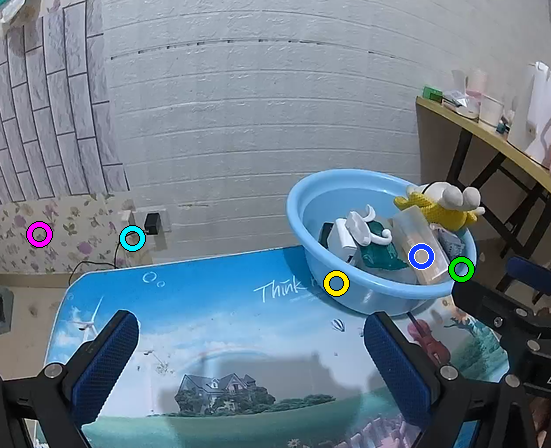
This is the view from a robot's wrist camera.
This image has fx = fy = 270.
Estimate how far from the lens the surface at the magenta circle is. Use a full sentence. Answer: Looking through the camera, the surface at the magenta circle is about 28.8 in away.
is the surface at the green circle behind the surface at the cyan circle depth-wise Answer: No
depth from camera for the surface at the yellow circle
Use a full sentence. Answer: The distance between the lens and the surface at the yellow circle is 11.1 in.
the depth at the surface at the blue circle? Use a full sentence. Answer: The picture puts the surface at the blue circle at a depth of 9.9 in.
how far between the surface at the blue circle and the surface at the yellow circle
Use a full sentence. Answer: A straight line from the surface at the blue circle to the surface at the yellow circle would be 3.9 in long.
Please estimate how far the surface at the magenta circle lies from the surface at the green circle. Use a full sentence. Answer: The 3D distance between the surface at the magenta circle and the surface at the green circle comes to 47.4 in.
